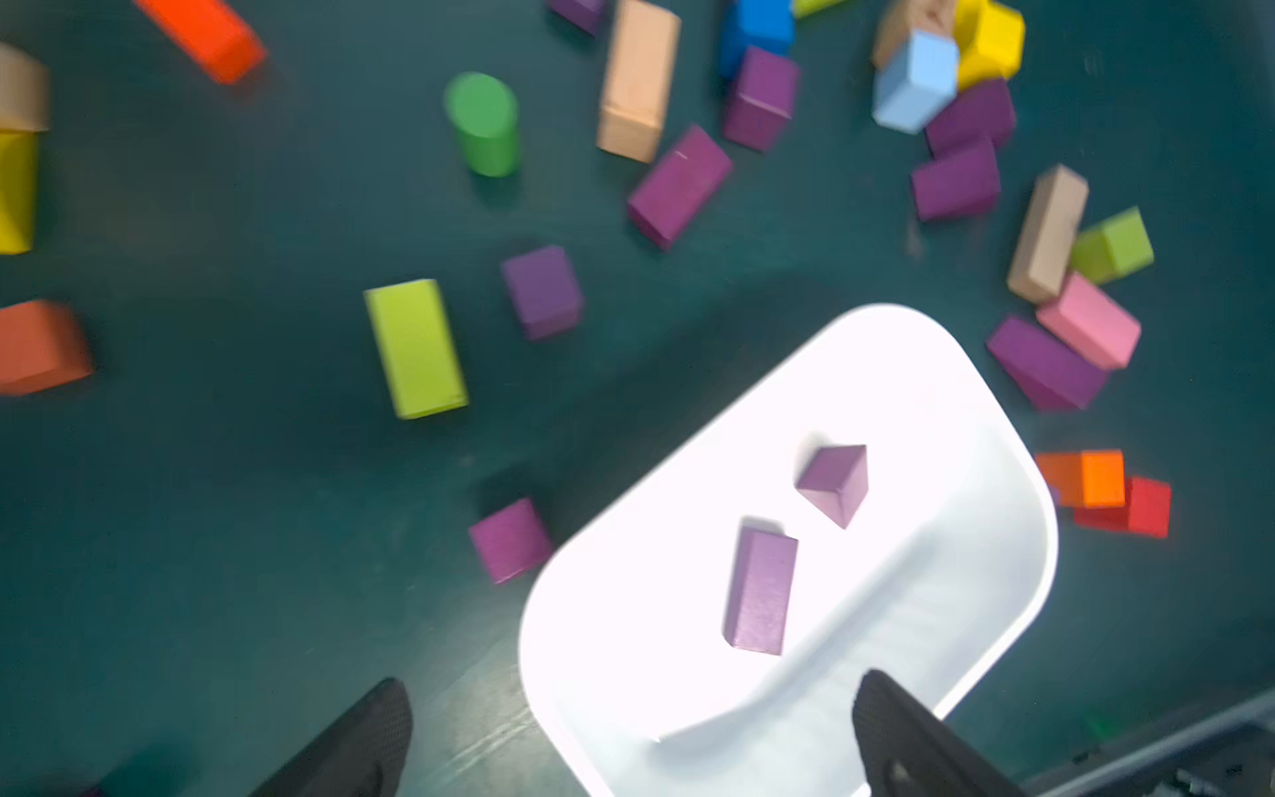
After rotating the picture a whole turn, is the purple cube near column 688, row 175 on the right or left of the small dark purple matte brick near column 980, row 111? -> left
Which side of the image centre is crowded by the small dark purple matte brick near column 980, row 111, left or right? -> right
